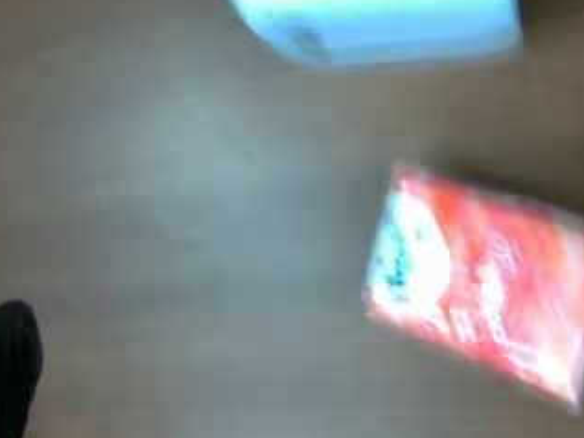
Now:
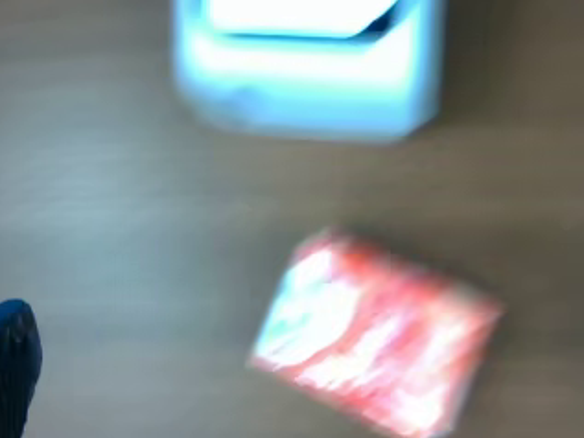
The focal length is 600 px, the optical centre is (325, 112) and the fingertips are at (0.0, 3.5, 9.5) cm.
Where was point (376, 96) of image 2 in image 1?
[462, 0]
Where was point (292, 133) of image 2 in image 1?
[379, 61]
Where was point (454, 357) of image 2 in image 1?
[582, 300]
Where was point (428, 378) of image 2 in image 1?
[560, 325]
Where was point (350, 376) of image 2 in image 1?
[474, 328]
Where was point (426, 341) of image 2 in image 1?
[546, 283]
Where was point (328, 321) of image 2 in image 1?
[432, 268]
